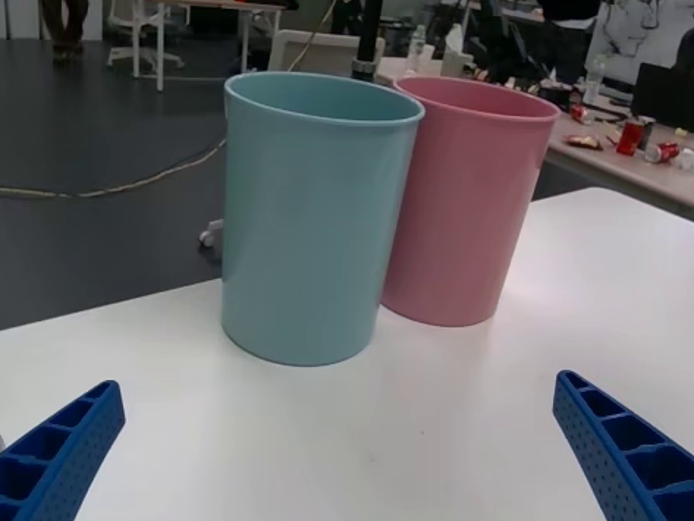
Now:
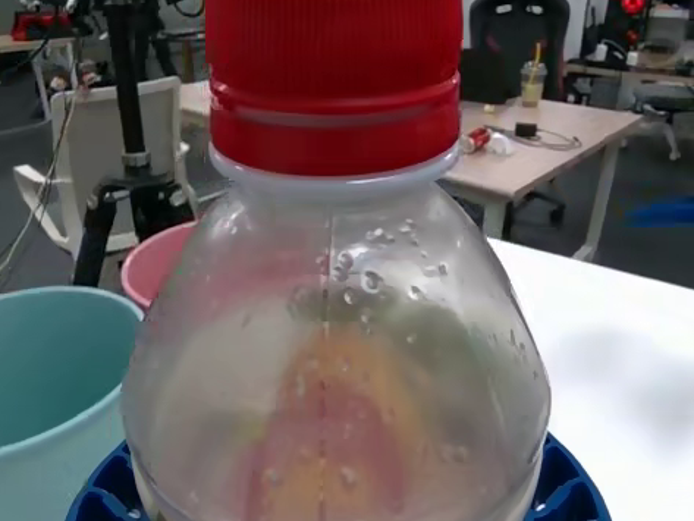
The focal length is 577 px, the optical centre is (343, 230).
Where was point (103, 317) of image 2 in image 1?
[376, 106]
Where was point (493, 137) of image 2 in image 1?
[683, 152]
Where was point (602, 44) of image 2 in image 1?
out of view
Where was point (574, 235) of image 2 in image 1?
out of view
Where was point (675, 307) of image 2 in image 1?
out of view
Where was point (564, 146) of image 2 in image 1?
out of view
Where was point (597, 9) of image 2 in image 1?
out of view
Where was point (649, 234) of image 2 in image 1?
out of view
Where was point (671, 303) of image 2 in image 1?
out of view
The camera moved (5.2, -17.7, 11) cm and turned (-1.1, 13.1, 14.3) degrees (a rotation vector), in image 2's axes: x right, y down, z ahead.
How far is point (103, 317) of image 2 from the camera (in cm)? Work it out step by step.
Match in image 1: (376, 106)
Lens distortion: small
Corrected for the turn = (376, 106) rotated by (1.1, -13.1, -14.3) degrees = (210, 104)
Parallax in y = 104 − 317 = -213 px
Pixels from centre = 104 − 230 = -126 px
Depth = (focal length × move down − pixels from centre × move ahead) / parallax = (577 × (-17.7) − (-126) × 11) / (-213) = (-10212.9 − (-1386)) / (-213) = -8826.9 / (-213) = 41.4 cm
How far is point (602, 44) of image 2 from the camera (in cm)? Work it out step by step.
Match in image 1: out of view, so can't triangulate
Depth by eye ≈ 335.1 cm
